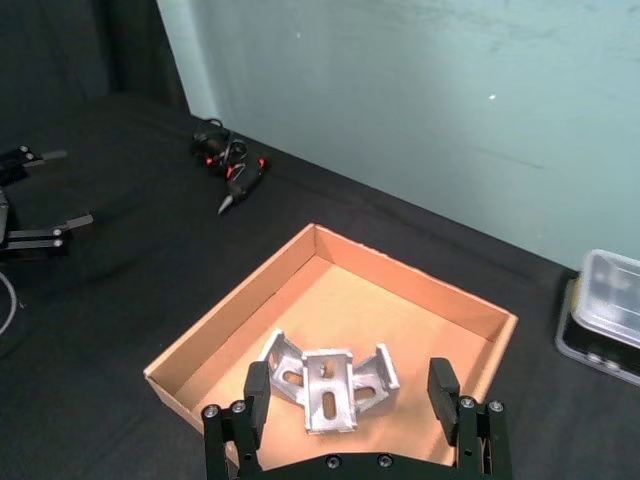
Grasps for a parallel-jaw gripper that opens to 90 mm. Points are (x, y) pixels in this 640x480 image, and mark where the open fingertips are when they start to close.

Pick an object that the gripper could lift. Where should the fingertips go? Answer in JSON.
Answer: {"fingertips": [[292, 384], [402, 413]]}

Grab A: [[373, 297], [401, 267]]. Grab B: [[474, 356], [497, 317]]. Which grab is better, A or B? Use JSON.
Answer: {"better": "A", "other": "off_balance"}

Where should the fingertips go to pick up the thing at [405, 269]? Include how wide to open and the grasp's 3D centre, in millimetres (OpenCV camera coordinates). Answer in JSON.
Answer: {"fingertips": [[177, 441], [209, 412]], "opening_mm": 27, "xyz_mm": [-88, 131, 277]}

